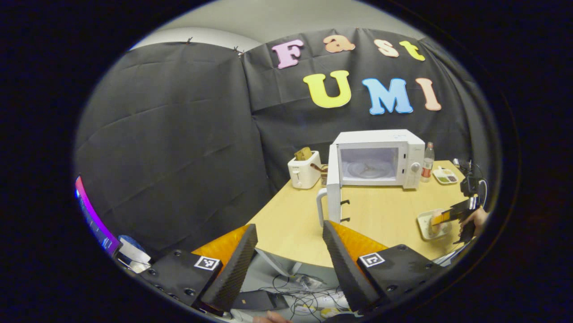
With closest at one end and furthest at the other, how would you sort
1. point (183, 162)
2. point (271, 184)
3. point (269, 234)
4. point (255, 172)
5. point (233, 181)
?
point (269, 234)
point (183, 162)
point (233, 181)
point (255, 172)
point (271, 184)

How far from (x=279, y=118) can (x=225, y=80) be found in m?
0.588

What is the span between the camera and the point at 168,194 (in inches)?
22.02

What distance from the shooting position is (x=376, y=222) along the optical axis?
16.93 inches

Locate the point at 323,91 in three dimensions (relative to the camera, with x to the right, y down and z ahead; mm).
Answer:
(281, -623, 935)

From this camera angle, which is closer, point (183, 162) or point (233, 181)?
point (183, 162)

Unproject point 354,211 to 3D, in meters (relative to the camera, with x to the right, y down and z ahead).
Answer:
(0.297, 0.235, 0.538)

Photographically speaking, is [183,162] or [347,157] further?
[347,157]

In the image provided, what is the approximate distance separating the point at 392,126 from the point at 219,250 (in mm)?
1250

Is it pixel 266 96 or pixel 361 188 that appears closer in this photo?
pixel 361 188

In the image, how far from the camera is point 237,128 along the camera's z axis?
1.005m

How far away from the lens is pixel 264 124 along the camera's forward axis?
3.854 ft

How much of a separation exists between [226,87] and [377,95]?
1.161m

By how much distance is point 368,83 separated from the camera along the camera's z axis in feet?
2.557

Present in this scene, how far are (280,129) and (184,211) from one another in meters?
1.006

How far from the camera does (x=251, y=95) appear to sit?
3.689 ft

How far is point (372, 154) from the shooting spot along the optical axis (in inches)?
29.48

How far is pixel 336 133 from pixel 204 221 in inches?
46.83

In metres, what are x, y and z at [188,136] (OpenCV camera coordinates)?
(-0.577, -0.184, 0.677)

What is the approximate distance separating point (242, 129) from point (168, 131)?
58.2 cm

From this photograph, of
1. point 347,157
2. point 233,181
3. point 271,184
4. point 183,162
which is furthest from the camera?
point 271,184

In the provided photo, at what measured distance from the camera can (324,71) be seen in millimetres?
860

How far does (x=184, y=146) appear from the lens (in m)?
0.660
